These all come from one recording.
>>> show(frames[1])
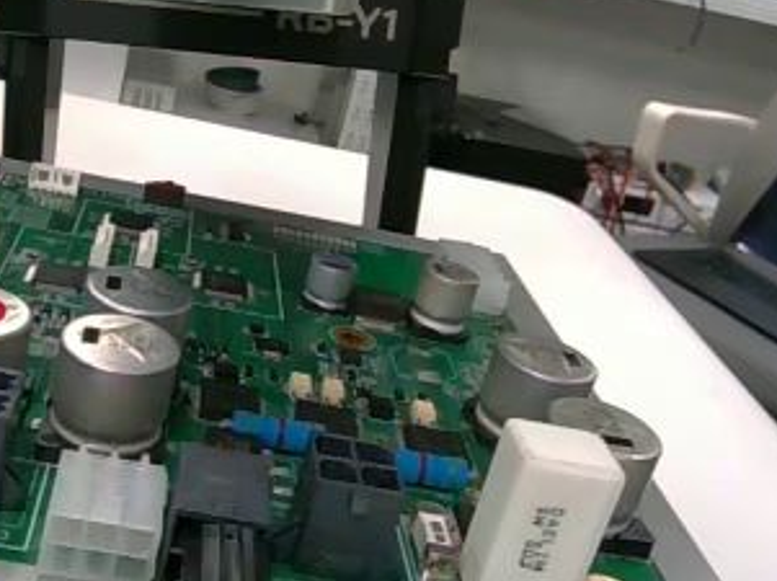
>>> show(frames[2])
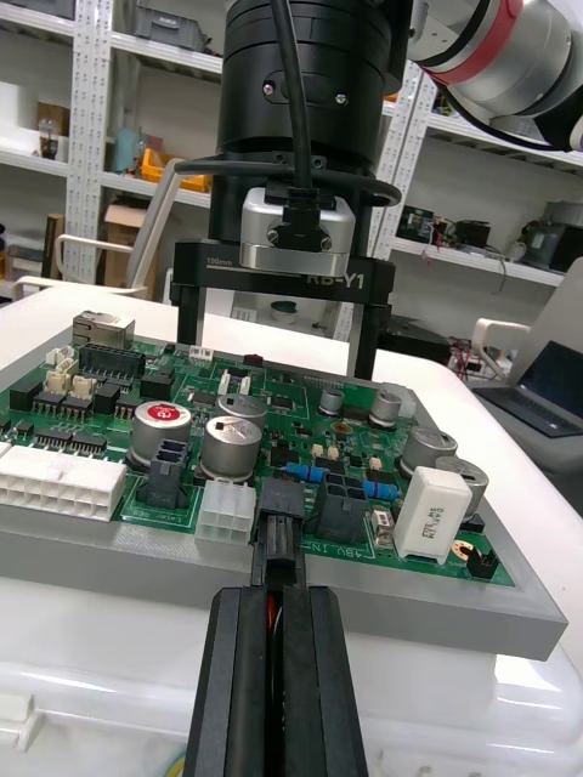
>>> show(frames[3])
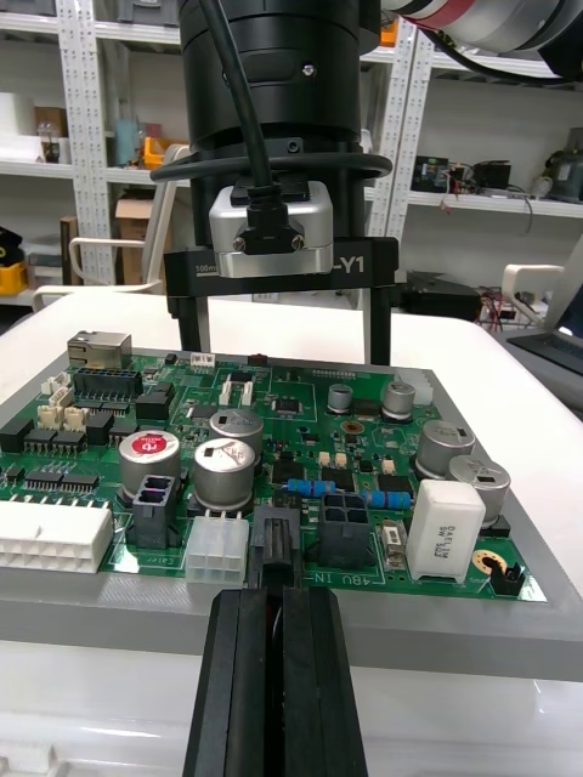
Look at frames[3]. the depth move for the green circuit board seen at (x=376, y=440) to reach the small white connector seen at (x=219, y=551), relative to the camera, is closer
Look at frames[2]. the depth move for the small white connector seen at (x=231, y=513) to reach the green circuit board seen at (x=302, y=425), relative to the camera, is farther
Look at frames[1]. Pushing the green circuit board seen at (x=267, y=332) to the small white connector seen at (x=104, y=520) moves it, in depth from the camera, closer
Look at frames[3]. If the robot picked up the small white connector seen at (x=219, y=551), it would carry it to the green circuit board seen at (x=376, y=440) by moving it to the right in the frame.
